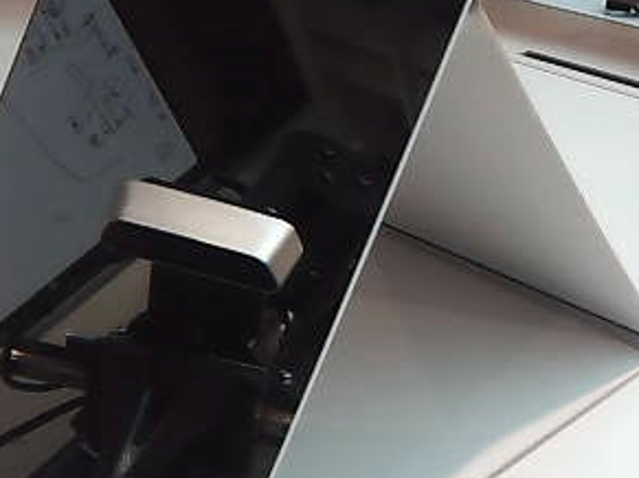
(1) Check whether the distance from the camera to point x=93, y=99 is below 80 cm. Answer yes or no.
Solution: Yes
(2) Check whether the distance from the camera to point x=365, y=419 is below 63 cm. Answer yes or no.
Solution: Yes
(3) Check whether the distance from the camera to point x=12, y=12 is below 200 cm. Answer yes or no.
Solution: Yes
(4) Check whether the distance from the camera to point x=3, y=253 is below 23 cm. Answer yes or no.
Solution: No
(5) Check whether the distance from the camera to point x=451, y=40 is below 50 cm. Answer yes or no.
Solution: Yes
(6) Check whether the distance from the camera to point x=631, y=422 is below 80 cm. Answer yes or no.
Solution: Yes
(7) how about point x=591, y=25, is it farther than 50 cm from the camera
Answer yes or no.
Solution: Yes
